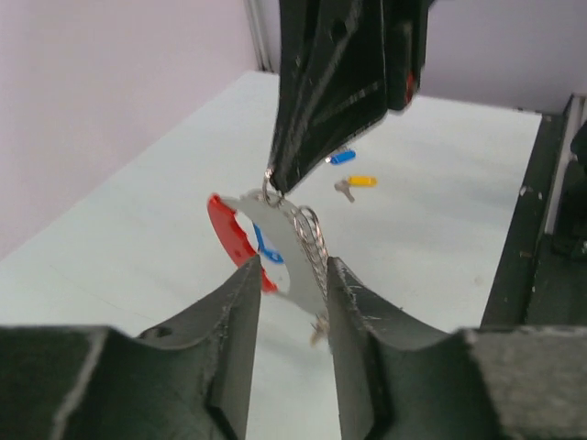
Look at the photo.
[request] The yellow-tagged key at 358,181 or point 481,244, farther from camera?
a: the yellow-tagged key at 358,181
b: point 481,244
[reply] a
[request] Point 286,398 or point 13,298, farther from camera?
a: point 13,298
b: point 286,398
[reply] a
[request] Point 23,383 or the black rail at 527,229, farther from camera?
a: the black rail at 527,229
b: point 23,383
[reply] a
[request] Give the depth of point 448,196 relative to the camera.
a: 28.0 cm
b: 55.8 cm
c: 111.4 cm
[reply] b
[request] Can you tell if point 53,289 is more than 40 cm away from the camera?
a: Yes
b: No
[reply] a
[request] is the camera less than 31 cm away from point 108,297
a: No
b: Yes
[reply] a
